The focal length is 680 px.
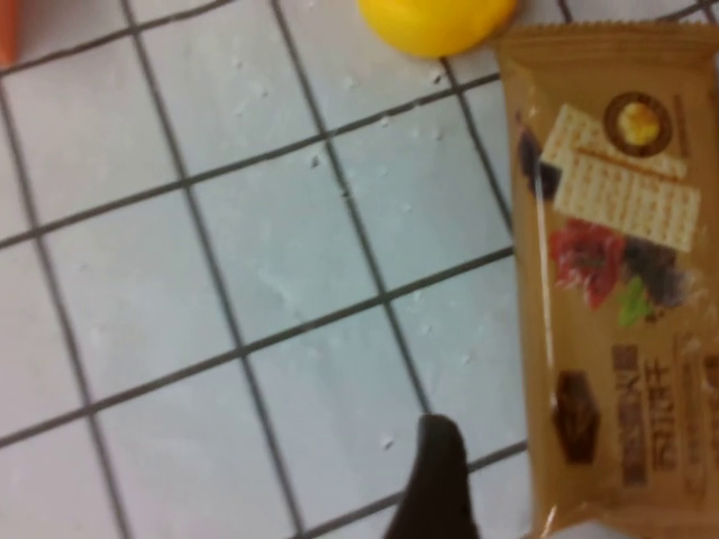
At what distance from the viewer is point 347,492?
0.561ft

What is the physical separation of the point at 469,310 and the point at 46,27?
14.2cm

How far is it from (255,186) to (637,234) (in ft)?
0.328

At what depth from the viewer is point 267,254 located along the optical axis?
182mm

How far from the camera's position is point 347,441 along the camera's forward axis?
6.83 inches

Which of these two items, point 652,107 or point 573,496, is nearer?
point 573,496

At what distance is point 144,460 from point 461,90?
13.2cm

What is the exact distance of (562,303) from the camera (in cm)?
16.7

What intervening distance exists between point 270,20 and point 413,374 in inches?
4.28

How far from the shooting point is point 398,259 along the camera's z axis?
184 millimetres

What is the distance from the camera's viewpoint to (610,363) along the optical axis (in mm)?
165

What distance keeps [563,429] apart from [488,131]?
0.278 feet

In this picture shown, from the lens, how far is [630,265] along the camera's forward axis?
170 mm

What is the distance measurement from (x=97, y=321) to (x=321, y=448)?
0.066 metres

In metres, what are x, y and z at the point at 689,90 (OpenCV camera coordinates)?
(0.090, -0.053, 0.186)

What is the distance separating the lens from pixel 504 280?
0.185m

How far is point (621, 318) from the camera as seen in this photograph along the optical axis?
0.549 ft

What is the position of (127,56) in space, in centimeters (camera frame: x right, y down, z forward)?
(-6.4, -6.4, 19.2)

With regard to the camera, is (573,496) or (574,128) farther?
(574,128)

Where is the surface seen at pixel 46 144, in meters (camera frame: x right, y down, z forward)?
(-0.083, -0.038, 0.186)
